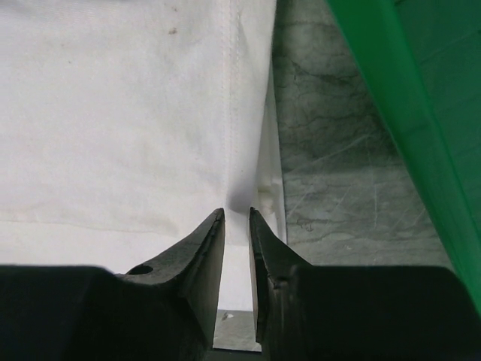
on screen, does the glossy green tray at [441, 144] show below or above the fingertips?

Above

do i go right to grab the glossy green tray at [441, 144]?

Yes

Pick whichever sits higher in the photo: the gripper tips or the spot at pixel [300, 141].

The spot at pixel [300, 141]

